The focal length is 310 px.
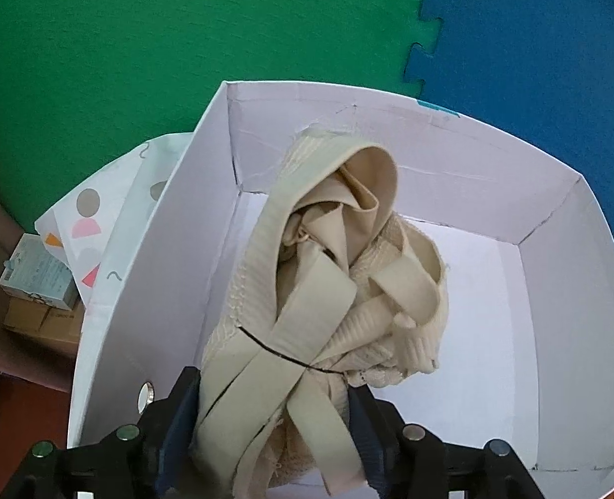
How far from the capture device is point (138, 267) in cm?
10.4

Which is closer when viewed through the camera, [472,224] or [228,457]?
[228,457]

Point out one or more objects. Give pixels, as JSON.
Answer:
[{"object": "thin black band", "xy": [275, 352]}, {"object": "white cardboard box", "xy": [584, 325]}]

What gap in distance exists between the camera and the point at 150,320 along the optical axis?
0.382 ft

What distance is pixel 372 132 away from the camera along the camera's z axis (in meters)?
0.199

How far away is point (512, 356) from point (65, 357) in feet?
2.524

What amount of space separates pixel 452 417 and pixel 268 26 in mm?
357

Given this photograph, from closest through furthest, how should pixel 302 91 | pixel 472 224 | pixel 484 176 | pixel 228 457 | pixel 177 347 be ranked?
pixel 228 457, pixel 177 347, pixel 302 91, pixel 484 176, pixel 472 224

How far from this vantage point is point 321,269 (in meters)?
0.093

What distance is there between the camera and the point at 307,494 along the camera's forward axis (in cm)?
14.2

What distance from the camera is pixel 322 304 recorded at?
91 mm

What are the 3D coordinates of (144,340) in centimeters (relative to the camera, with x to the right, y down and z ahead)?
(-6.8, 3.7, 11.2)

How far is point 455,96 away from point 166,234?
316mm

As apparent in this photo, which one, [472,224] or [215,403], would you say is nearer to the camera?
[215,403]

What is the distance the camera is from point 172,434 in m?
0.065

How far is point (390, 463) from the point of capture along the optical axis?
62 mm

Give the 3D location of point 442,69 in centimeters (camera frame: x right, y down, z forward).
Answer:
(14.3, -18.8, 25.4)
